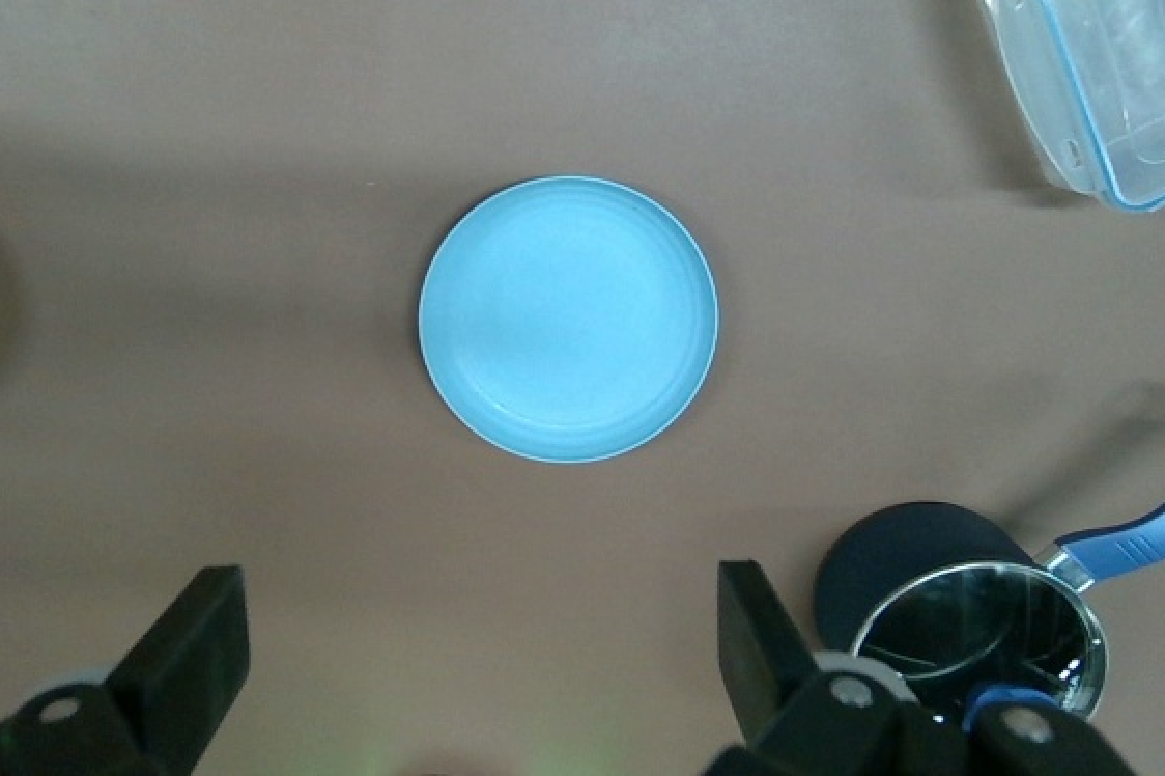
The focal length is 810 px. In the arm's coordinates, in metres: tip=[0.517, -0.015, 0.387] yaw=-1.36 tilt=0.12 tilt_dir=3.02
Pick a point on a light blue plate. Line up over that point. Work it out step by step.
Light blue plate: pixel (566, 318)
Where the gripper would land: (537, 240)
Offset right in the picture ≈ 0.019 m
Offset up in the picture ≈ -0.054 m
Picture right, in the arm's axes = (cos(yaw), sin(yaw)) = (cos(-1.36), sin(-1.36)) = (0.209, -0.978)
Picture up, in the arm's axes = (-sin(yaw), cos(yaw)) = (0.978, 0.209)
Move = offset right × picture right + offset up × picture up = 0.019 × (0.209, -0.978) + (-0.054) × (0.978, 0.209) = (-0.049, -0.030) m
New position = tip + move = (0.517, -0.015) + (-0.049, -0.030) = (0.468, -0.045) m
Length of the move = √((-0.049)² + (-0.030)²) = 0.057 m
Lined up before moving (within 0.02 m)? 0.057 ≥ 0.02, so no
